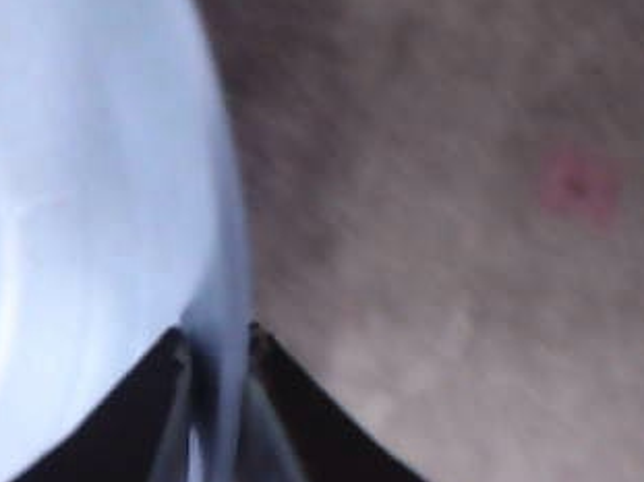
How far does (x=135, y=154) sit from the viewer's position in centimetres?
13.4

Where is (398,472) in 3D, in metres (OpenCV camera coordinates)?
(0.007, 0.023, 0.096)

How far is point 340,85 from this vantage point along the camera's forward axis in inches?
5.47

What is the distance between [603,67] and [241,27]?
0.170ft

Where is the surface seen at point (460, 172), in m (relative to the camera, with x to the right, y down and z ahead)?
(0.020, -0.010, 0.141)

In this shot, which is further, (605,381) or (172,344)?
(605,381)

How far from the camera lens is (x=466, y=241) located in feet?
0.471

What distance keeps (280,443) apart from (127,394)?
0.78 inches

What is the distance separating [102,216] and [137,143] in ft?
0.042

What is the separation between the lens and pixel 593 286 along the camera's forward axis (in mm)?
143

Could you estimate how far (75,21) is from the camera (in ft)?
0.425

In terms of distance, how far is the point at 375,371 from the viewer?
151 millimetres

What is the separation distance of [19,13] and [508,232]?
0.079 meters

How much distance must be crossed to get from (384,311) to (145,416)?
54 millimetres

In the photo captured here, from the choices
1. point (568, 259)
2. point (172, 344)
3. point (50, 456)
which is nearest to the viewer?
point (50, 456)

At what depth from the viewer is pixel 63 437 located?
9.5 cm

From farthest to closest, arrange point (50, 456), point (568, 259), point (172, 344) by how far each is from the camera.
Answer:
point (568, 259)
point (172, 344)
point (50, 456)

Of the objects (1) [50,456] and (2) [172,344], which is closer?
(1) [50,456]

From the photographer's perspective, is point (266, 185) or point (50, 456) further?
point (266, 185)

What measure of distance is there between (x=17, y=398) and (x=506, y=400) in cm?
7.6

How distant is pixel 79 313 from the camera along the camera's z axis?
0.142 meters

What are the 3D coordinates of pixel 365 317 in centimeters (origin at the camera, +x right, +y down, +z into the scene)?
(0.7, 1.2, 14.9)

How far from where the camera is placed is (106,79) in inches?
5.17
